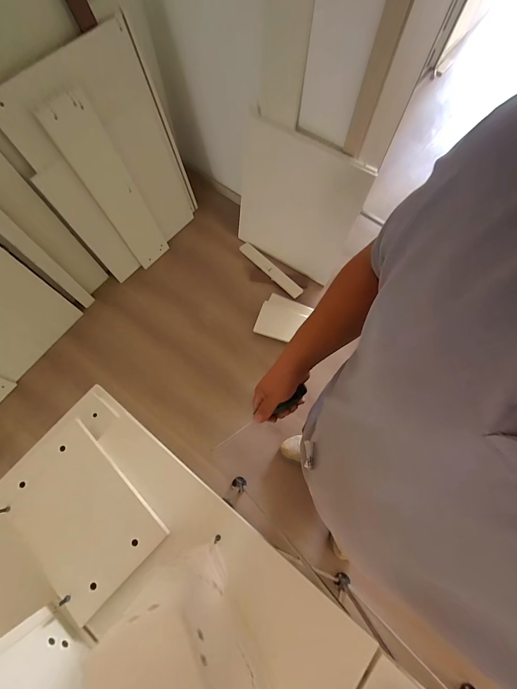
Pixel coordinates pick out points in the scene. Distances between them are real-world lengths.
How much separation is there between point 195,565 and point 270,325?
3.960 feet

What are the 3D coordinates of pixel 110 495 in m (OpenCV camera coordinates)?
(-0.280, 0.287, 0.596)

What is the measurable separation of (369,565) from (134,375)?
144.0 centimetres

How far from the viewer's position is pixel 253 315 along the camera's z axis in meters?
1.772

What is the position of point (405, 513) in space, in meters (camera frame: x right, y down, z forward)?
(0.142, 0.164, 0.305)

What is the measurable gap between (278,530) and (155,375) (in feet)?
2.963

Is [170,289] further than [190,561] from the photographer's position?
Yes

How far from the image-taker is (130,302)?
68.97 inches

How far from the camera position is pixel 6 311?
60.78 inches

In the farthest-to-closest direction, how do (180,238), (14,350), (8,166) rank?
(180,238) > (14,350) > (8,166)

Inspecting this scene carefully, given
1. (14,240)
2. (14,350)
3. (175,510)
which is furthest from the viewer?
(14,350)

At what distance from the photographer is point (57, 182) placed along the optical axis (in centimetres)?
143.2

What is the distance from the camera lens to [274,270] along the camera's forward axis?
184.5 centimetres

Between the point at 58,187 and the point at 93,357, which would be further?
the point at 93,357

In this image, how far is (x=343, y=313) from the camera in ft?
1.733

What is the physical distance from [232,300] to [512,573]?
1.643m

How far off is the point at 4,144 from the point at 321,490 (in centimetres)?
168.7

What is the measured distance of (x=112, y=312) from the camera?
1.789 m

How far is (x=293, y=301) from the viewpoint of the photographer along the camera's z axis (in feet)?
5.758

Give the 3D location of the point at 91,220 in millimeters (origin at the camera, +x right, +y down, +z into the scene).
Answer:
(-863, -640, 1625)

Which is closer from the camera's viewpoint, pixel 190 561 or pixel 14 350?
pixel 190 561

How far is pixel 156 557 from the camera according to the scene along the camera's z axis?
57.1cm

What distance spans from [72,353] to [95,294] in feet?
1.197
